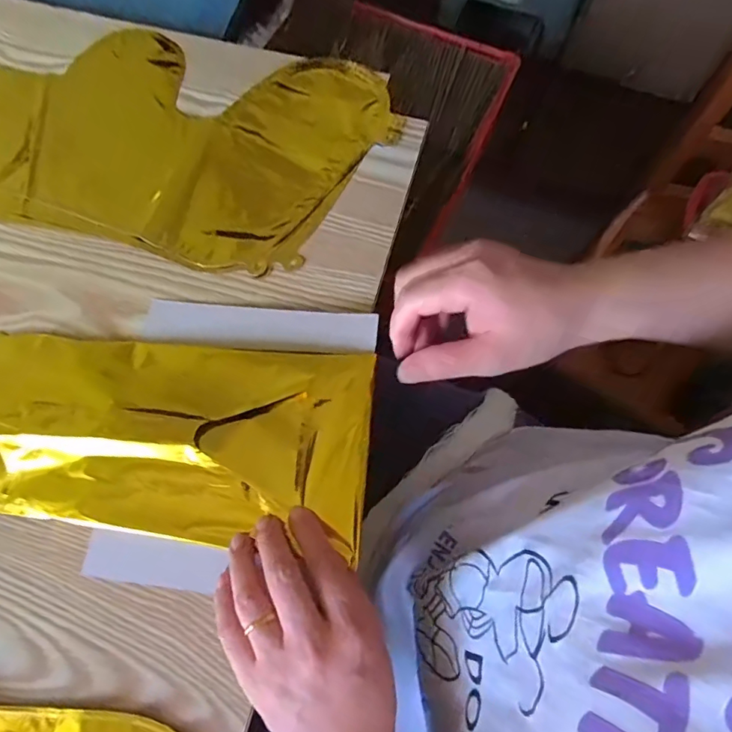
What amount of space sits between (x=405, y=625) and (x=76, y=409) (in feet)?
0.894

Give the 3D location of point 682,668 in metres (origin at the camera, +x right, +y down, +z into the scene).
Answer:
(0.107, 0.104, 0.172)

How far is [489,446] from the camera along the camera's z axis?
47.7 cm

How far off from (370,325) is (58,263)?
240mm

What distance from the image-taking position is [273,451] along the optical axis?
12.21 inches

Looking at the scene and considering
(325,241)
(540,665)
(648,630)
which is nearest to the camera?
(648,630)

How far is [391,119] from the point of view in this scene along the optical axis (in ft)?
1.403

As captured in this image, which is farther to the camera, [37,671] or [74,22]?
[74,22]

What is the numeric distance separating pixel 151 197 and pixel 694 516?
39.2 cm

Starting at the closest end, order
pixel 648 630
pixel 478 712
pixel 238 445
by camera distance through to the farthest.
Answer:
pixel 648 630 → pixel 478 712 → pixel 238 445

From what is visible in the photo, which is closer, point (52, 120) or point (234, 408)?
point (234, 408)

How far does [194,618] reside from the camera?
274 mm

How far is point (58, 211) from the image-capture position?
377 mm

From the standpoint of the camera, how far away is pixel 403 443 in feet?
1.777

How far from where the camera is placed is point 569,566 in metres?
0.224

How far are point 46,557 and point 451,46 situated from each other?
2.937ft

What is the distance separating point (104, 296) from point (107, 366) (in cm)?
6.4

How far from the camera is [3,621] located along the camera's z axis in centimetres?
26.4

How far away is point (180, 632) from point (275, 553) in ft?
0.276

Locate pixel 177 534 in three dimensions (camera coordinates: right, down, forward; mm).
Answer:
(-117, 105, 287)

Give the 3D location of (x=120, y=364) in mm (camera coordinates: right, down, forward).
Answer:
(-165, 0, 319)

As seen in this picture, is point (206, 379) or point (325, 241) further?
point (325, 241)

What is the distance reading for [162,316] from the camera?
1.139 ft
